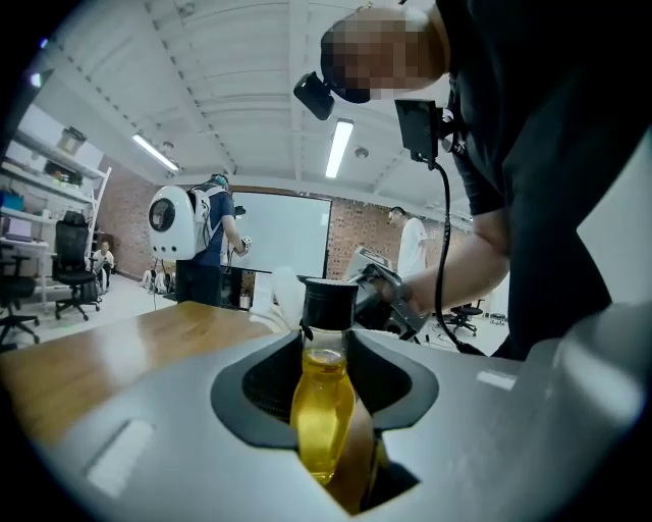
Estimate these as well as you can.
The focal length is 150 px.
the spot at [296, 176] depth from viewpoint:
9.6 ft
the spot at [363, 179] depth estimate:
10.4 ft
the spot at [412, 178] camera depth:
9.1 ft
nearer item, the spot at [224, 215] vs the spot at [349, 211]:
The spot at [224, 215]
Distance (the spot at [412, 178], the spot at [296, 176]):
7.9 ft
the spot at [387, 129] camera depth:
5.7 ft
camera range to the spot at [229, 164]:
8.5 ft
